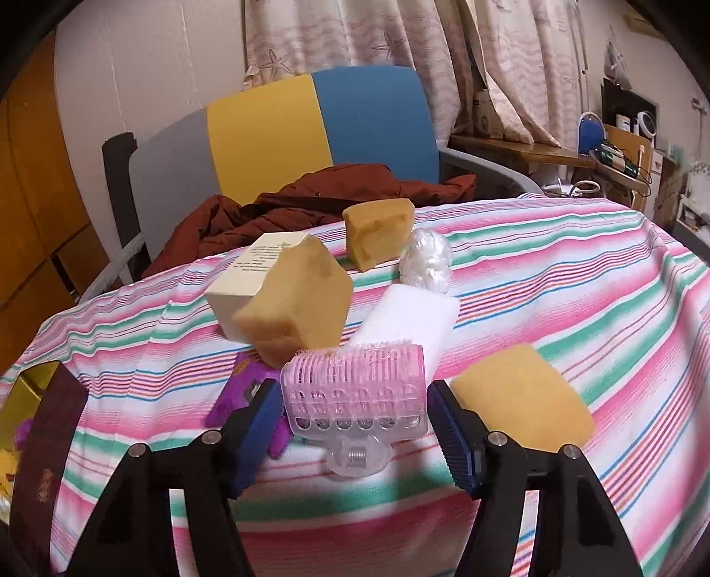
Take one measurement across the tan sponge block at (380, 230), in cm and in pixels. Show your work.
True span ≈ 6.1 cm
Opposite edges: (377, 200), (384, 262)
Span in pixels = √((384 − 377)² + (262 − 200)²) = 62 px
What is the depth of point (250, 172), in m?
0.744
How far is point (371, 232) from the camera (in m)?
0.236
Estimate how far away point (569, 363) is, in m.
0.144
